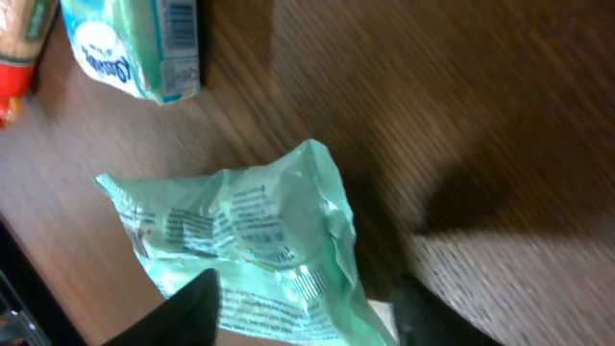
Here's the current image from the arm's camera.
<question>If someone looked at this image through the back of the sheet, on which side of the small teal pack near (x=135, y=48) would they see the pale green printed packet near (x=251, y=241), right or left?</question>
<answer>Left</answer>
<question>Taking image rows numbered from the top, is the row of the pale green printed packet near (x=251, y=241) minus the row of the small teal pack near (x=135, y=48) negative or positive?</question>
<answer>Positive</answer>
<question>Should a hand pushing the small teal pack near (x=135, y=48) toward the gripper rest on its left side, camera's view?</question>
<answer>Yes</answer>
